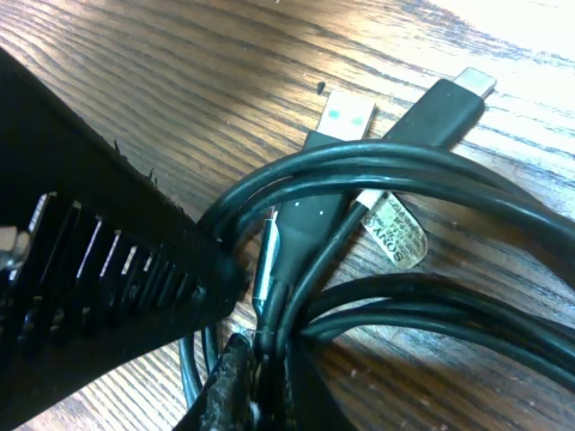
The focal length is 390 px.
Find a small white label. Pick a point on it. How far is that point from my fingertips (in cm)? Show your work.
Where the fingertips would meet: pixel (278, 356), depth ≈ 9.5 cm
Small white label: pixel (391, 223), depth ≈ 9.1 cm
Forward = object depth - fingertip depth = 9.1 - 9.5 = -0.4 cm
Right of the fingertips ≈ 2.6 cm
Down from the fingertips ≈ -3.3 cm
Distance = √(forward² + right² + down²) = √((-0.4)² + 2.6² + (-3.3)²) = 4.2 cm
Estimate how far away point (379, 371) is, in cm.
9.3
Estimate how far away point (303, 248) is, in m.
0.092
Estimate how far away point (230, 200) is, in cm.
10.0
